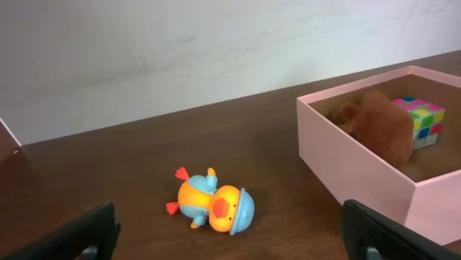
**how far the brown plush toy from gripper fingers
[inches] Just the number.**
10.3

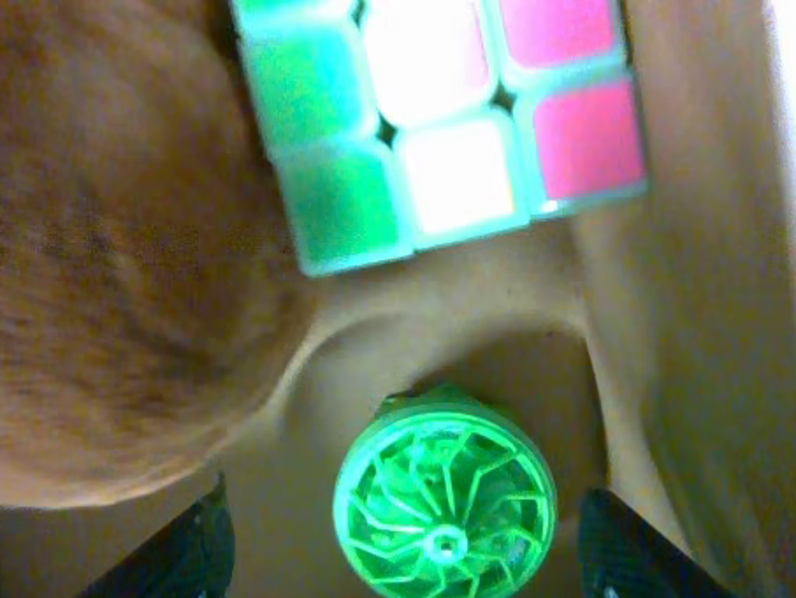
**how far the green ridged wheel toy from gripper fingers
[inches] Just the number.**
1.4

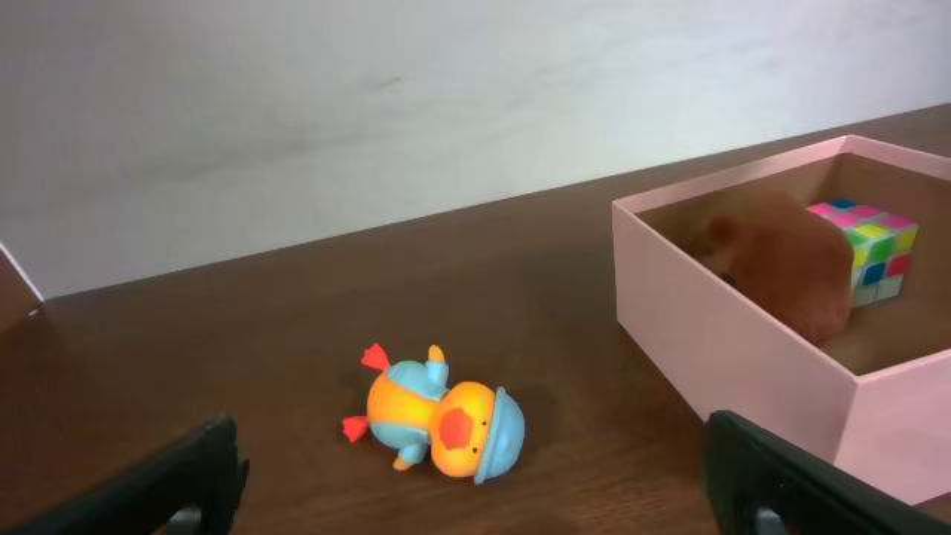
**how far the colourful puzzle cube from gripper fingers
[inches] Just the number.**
13.5

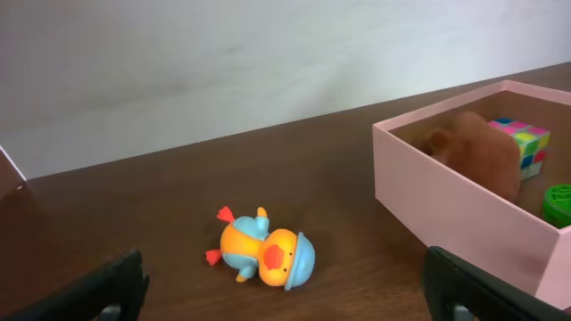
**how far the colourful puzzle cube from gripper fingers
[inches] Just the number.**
13.5

